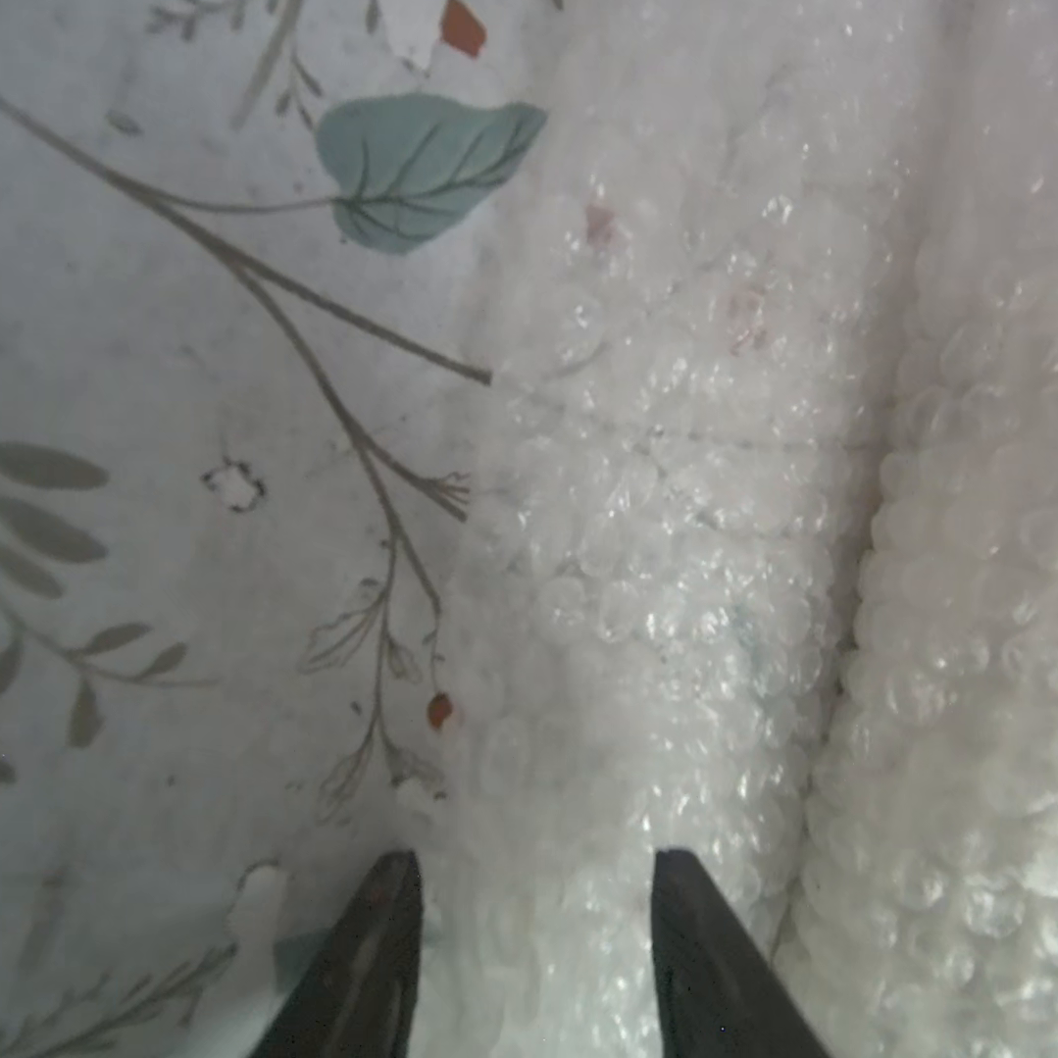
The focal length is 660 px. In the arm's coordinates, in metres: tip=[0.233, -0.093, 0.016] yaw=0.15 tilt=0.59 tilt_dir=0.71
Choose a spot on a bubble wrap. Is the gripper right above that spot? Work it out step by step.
Bubble wrap: at (706, 259)
Going straight down, the gripper lands at: (528, 848)
Gap right in the picture ≈ 0.035 m
Gap up in the picture ≈ 0.086 m
Picture right, in the arm's axes = (cos(yaw), sin(yaw)) = (cos(0.15), sin(0.15)) = (0.989, 0.149)
Picture up, in the arm's axes = (-sin(yaw), cos(yaw)) = (-0.149, 0.989)
Move = gap right · picture right + gap up · picture up = 0.035 · (0.989, 0.149) + 0.086 · (-0.149, 0.989) = (0.022, 0.090) m
Target = tip + move = (0.233, -0.093) + (0.022, 0.090) = (0.255, -0.003) m
Distance to move = √(0.022² + 0.090²) = 0.093 m
Lined up (within 0.02 m)? 0.093 ≥ 0.02, so no
